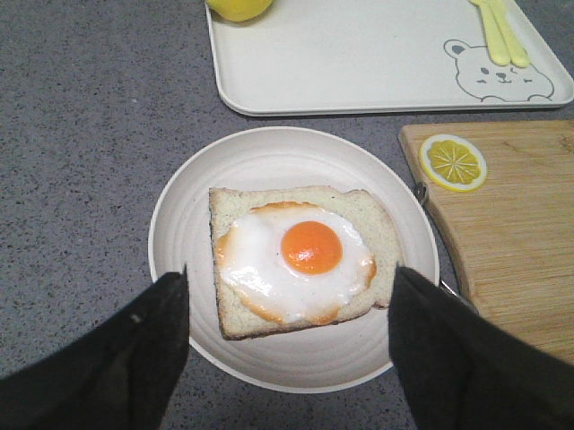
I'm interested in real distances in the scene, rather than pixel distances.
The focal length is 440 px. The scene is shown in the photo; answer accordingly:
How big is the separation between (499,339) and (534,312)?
0.277 m

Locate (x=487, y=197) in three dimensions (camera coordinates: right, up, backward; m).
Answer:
(0.164, -0.002, -0.364)

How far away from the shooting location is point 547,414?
6.0 cm

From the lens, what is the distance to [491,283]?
320mm

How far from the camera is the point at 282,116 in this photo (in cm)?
39.9

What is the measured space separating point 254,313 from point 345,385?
6.8 cm

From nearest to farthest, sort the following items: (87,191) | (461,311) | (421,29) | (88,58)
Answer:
(461,311) < (87,191) < (88,58) < (421,29)

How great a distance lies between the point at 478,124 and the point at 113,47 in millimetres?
347

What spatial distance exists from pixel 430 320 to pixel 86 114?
34.9 centimetres

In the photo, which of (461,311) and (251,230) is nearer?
(461,311)

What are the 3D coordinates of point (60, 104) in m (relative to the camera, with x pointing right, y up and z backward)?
(-0.188, 0.075, -0.367)

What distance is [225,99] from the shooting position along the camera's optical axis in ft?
1.256

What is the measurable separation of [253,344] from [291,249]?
0.065 metres

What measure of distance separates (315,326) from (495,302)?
0.131 m

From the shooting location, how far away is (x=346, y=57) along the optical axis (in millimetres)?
455

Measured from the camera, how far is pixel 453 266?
338mm

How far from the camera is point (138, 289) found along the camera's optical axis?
0.965 ft

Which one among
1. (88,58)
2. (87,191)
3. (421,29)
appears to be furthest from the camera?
(421,29)

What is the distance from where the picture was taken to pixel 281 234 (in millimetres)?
302

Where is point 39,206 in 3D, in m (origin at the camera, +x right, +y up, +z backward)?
(-0.176, -0.008, -0.314)

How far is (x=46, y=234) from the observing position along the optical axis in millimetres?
303

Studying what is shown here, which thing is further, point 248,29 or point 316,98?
point 248,29

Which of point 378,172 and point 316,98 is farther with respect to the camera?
point 316,98
